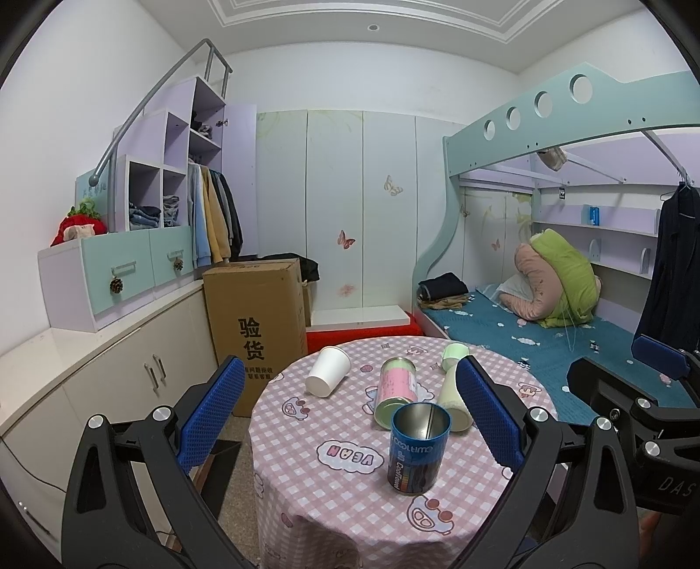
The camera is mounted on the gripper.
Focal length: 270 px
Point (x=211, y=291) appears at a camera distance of 1.11 meters.
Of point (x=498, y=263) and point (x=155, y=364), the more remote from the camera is point (x=498, y=263).
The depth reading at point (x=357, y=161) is 1.73 meters.
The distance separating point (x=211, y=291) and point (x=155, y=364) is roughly 0.48 meters.
